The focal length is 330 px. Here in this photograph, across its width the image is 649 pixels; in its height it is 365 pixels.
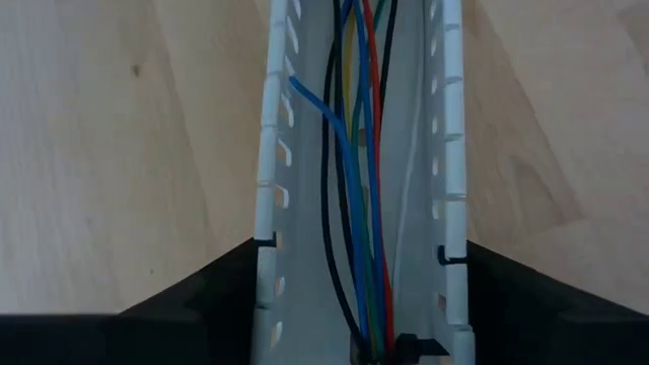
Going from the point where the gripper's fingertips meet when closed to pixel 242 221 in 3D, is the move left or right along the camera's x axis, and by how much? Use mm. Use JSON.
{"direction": "left", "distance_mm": 42}

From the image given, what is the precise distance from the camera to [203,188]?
0.419 feet

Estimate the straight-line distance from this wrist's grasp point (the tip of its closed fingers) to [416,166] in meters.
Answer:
0.034

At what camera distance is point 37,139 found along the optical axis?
0.447ft

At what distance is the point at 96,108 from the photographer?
13.6 cm

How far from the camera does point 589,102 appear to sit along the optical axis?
11.7cm

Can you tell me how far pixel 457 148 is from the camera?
0.086 metres

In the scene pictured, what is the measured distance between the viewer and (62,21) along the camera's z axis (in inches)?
5.69

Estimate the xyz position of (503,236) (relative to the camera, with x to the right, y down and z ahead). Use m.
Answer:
(0.061, 0.018, 0.112)

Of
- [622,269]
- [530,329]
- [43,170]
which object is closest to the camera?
[530,329]

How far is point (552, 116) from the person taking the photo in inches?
4.61

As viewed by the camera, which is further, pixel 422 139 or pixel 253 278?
pixel 422 139

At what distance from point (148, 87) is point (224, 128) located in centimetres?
3.8

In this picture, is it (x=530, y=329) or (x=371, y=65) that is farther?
(x=371, y=65)

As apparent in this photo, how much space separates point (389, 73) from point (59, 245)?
0.473ft

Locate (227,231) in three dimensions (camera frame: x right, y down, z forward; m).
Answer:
(-0.038, 0.017, 0.124)

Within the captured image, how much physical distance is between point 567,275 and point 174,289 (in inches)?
4.71

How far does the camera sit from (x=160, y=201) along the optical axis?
0.127 meters

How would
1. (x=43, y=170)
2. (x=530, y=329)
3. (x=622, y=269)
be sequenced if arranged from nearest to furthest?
(x=530, y=329) → (x=622, y=269) → (x=43, y=170)

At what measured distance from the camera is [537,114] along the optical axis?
0.118 metres

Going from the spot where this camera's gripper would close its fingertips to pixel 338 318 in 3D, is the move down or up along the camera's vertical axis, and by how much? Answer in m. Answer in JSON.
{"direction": "down", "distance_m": 0.027}

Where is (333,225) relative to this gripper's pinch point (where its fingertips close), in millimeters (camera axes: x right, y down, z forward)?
(-8, -5, 9)

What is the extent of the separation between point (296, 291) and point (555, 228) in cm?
9.1

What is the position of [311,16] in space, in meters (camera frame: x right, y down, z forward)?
(-0.006, -0.066, 0.127)

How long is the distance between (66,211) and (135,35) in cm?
7.8

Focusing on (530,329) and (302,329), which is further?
(302,329)
